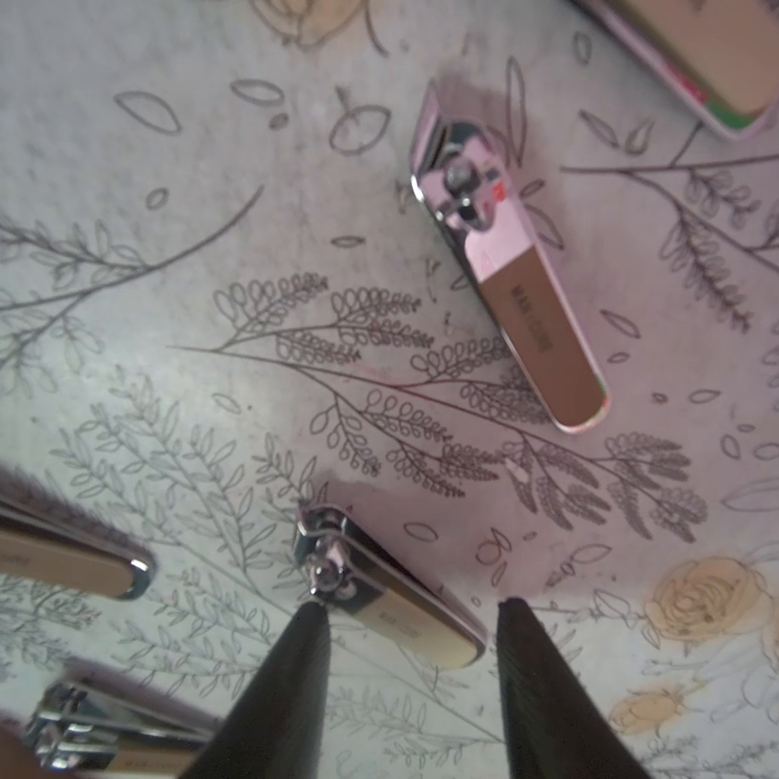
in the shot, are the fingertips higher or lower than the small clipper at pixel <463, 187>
lower

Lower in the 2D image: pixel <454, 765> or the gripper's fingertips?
pixel <454, 765>

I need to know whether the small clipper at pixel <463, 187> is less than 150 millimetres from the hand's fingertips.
yes

